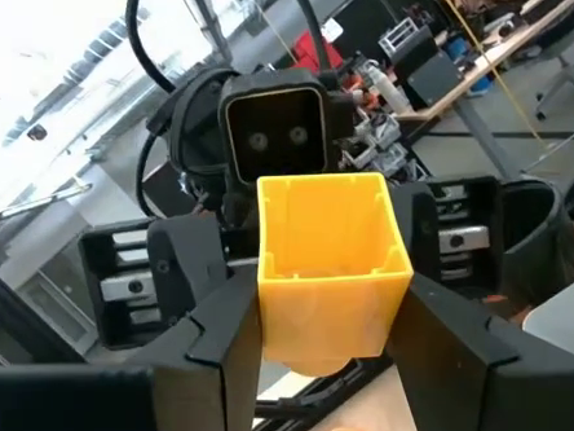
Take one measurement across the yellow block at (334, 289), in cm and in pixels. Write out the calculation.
Real span ≈ 5.0 cm
Edges: (330, 175), (338, 369)
Span in pixels = sqrt((338 - 330)^2 + (369 - 175)^2) = 194 px
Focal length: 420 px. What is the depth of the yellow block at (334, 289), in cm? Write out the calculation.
Distance from the camera = focal length * real span / span in pixels = 420 * 5.0 / 194 = 10.8 cm
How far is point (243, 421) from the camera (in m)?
0.076
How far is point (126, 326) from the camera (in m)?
0.189
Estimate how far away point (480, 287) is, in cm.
19.6
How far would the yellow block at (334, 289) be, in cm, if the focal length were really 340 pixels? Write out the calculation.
Distance from the camera = focal length * real span / span in pixels = 340 * 5.0 / 194 = 8.8 cm
